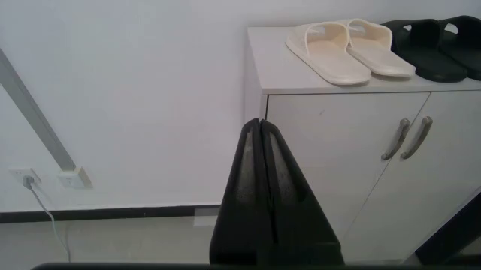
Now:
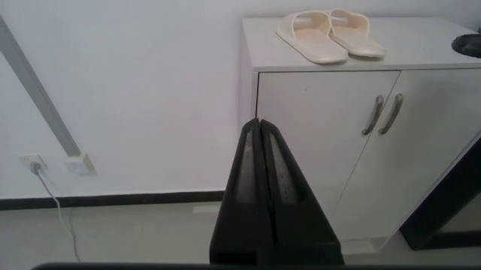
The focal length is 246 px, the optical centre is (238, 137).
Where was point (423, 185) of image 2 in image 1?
[445, 209]
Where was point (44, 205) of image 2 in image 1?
[38, 219]
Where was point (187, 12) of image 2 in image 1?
[187, 20]
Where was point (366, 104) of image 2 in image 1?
[388, 128]
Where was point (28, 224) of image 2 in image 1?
[21, 239]
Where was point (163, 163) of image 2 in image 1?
[162, 177]
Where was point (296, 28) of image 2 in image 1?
[309, 41]
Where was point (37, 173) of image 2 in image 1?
[30, 187]
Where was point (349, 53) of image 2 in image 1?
[373, 72]
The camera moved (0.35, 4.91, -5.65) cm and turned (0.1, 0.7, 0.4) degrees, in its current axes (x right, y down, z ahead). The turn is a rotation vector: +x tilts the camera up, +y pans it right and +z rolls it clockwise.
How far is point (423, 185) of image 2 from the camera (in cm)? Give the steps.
Same point in image 1: (445, 209)
Lens distortion: too large to triangulate
Depth ~ 69.4 cm
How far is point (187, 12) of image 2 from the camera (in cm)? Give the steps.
Same point in image 1: (187, 20)
Lens distortion: small
Corrected for the turn = (187, 20) rotated by (-0.1, -0.7, -0.4) degrees = (183, 21)
Shift in y = 21 - 12 = 9 px, too small to triangulate
Depth ~ 62.7 cm
